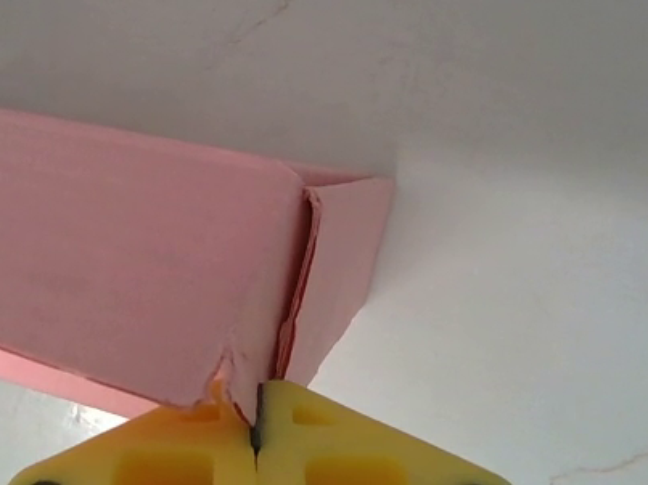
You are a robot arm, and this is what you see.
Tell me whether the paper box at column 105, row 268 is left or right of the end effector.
left
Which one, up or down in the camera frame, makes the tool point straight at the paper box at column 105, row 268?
up
